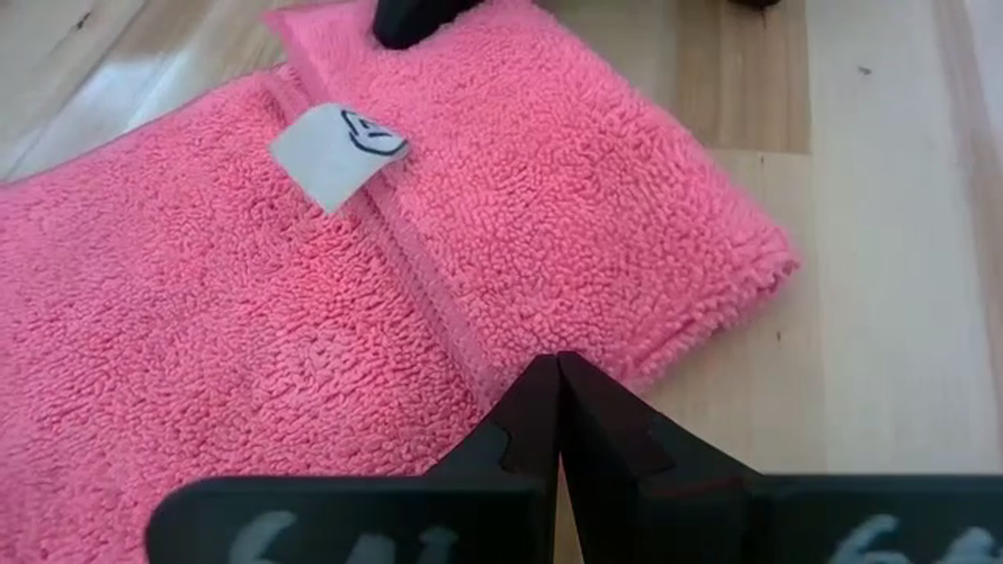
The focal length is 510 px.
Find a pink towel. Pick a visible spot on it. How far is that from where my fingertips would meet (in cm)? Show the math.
Where the fingertips would meet: pixel (553, 376), depth ~ 11.0 cm
Pink towel: pixel (586, 245), depth ~ 11.6 cm
Forward = object depth - fingertip depth = 11.6 - 11.0 = 0.6 cm
Right of the fingertips ~ 0.8 cm
Down from the fingertips ~ -2.9 cm
Distance = sqrt(forward**2 + right**2 + down**2) = sqrt(0.6**2 + 0.8**2 + (-2.9)**2) = 3.1 cm
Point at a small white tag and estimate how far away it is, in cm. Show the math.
Pixel: (333, 149)
Edge pixels: (298, 183), (369, 121)
Apparent size = sqrt((369 - 298)**2 + (183 - 121)**2) = 94 px
True size ~ 2.5 cm
Depth = focal length * true size / apparent size = 510 * 2.5 / 94 = 13.6 cm
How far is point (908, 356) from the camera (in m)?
0.11
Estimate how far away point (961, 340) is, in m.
0.11
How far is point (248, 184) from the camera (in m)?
0.15
